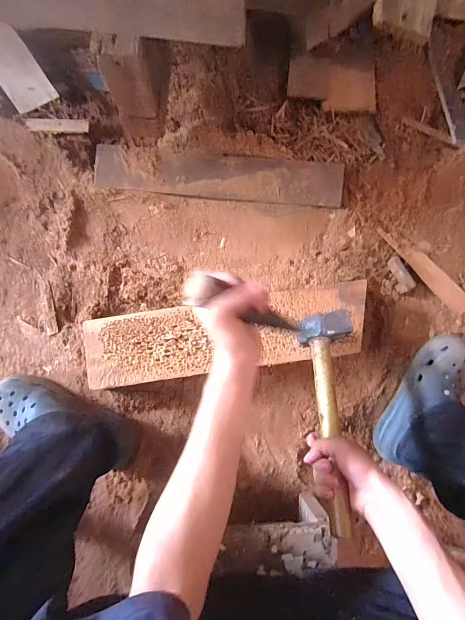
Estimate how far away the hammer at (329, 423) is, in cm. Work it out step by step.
Edges: (335, 310), (335, 537)
Real size across the line of sight ≈ 31.7 cm
Apparent size = 537 - 310 = 227 px
Focal length ≈ 330 px
Depth = focal length × real size / apparent size = 330 × 31.7 / 227 = 46.1 cm
